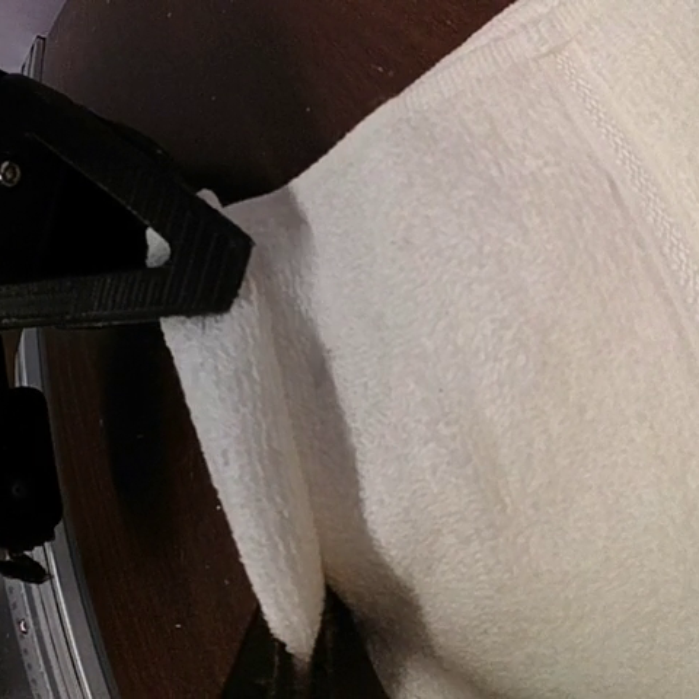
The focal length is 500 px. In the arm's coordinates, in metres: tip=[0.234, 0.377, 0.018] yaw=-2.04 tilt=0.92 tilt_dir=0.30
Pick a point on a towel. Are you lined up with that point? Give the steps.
Towel: pixel (468, 393)
Going straight down, the gripper lands at: (325, 602)
Error right in the image ≈ 0.036 m
Error up in the image ≈ 0.043 m
Image right, in the arm's axes = (cos(yaw), sin(yaw)) = (cos(-2.04), sin(-2.04)) = (-0.452, -0.892)
Image up, in the arm's axes = (-sin(yaw), cos(yaw)) = (0.892, -0.452)
Move = error right * image right + error up * image up = 0.036 * (-0.452, -0.892) + 0.043 * (0.892, -0.452) = (0.022, -0.052) m
Target = tip + move = (0.234, 0.377) + (0.022, -0.052) = (0.256, 0.325) m
Length of the move = sqrt(0.022^2 + (-0.052)^2) = 0.056 m
Lined up (within 0.02 m)? 0.056 >= 0.02, so no
